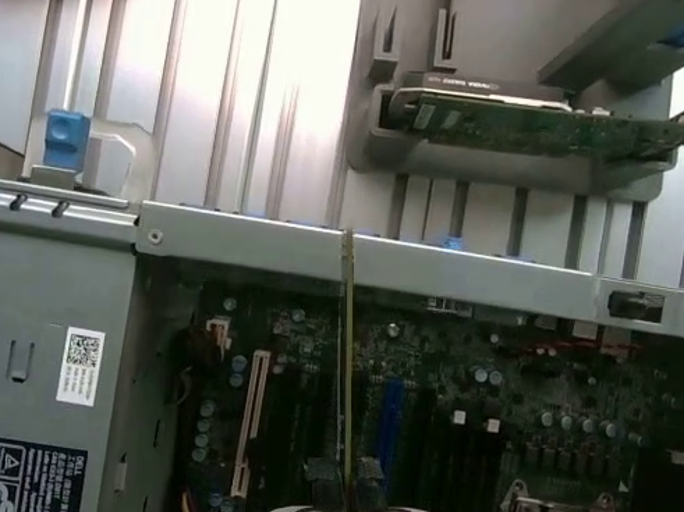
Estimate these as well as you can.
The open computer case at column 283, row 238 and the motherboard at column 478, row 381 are 19.7 centimeters apart.
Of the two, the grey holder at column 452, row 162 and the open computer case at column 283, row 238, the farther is the grey holder.
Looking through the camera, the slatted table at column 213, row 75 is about 35.5 centimeters away.
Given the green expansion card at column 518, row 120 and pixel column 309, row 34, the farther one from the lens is pixel column 309, row 34.
